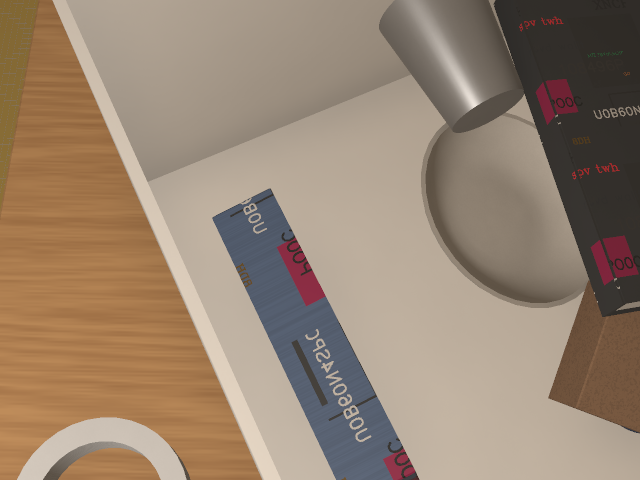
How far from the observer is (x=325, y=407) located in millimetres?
430

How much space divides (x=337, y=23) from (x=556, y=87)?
151 mm

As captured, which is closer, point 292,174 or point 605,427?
point 605,427

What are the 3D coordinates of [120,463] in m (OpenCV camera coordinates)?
(-0.124, 0.139, 0.513)

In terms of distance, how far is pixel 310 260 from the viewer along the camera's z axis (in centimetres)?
56.5

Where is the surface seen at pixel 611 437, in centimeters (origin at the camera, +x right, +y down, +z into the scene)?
(18.3, 12.4, 52.0)

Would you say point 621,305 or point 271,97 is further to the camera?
point 271,97

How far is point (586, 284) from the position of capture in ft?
1.61

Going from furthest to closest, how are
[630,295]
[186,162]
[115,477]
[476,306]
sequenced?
1. [186,162]
2. [476,306]
3. [115,477]
4. [630,295]

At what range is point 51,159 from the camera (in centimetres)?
59.8

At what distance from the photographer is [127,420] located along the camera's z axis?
1.641ft

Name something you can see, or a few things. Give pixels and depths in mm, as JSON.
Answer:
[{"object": "bowl", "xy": [502, 213], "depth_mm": 513}]

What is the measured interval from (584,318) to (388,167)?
7.29 inches

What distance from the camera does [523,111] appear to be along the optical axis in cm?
61.4

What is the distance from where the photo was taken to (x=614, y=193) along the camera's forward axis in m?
0.43

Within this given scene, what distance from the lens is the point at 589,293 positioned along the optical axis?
481 mm

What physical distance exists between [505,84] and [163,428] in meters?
0.29

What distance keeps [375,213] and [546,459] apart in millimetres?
197
